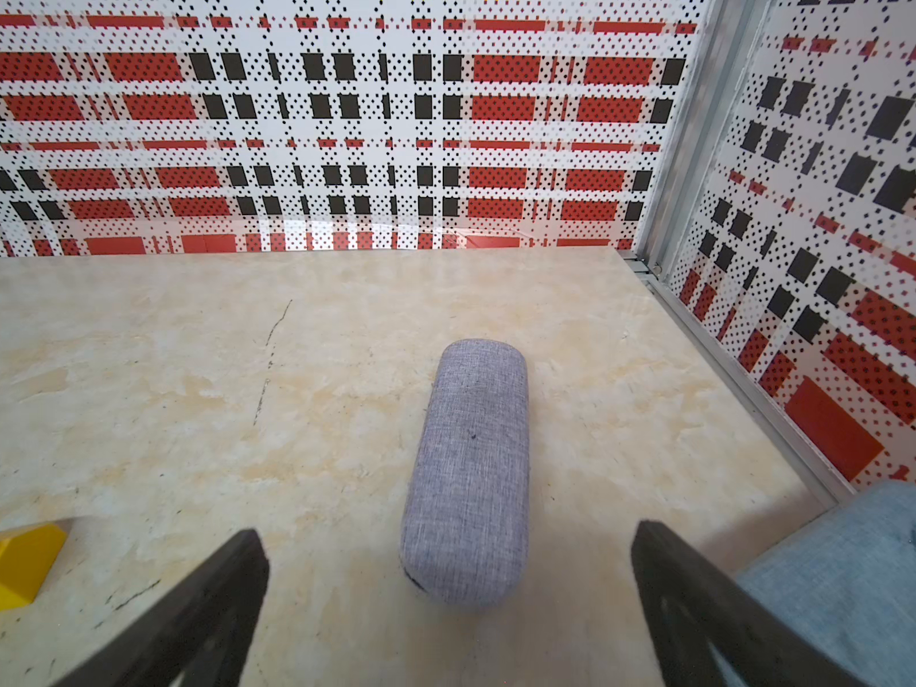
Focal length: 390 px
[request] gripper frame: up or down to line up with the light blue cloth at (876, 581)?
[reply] down
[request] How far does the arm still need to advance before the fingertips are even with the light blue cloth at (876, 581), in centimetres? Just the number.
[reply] 3.9
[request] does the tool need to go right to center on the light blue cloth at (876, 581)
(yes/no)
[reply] yes
